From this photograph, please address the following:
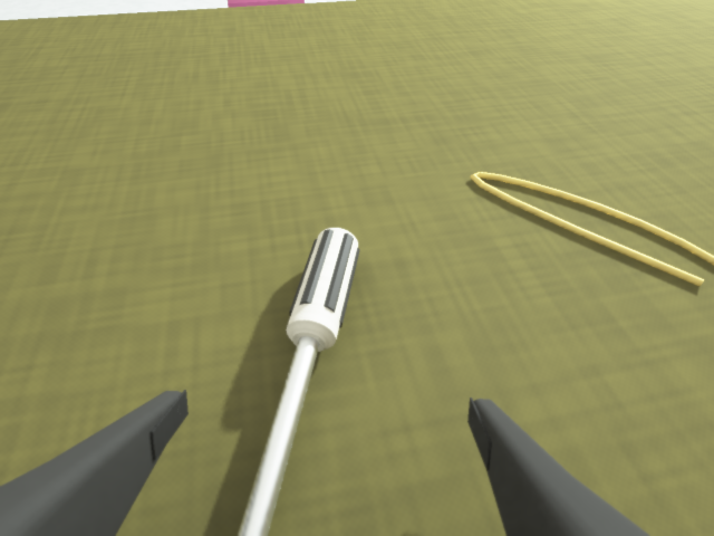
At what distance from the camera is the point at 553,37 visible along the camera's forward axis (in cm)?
38.5

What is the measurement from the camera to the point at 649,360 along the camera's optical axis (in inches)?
6.13

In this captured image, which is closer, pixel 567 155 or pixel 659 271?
pixel 659 271

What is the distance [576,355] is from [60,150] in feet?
0.93

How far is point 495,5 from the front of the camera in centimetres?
45.1

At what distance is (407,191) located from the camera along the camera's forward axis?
225 millimetres

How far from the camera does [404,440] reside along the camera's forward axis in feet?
0.44

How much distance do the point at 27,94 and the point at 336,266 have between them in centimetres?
28.4

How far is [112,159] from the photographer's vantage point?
24.4 cm

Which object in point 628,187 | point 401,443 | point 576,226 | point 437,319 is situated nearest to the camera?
point 401,443

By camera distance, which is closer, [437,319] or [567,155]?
[437,319]

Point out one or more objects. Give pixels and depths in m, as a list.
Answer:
- screwdriver (309, 336): 0.146 m

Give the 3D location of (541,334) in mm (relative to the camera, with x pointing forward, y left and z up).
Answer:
(163, -69, -25)

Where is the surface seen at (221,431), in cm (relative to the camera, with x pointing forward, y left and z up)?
(13.7, 4.2, -5.1)

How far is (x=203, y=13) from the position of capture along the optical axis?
0.42 metres

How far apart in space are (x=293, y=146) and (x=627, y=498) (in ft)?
0.72

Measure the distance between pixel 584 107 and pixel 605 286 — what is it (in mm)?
167

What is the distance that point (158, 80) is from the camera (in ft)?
1.04
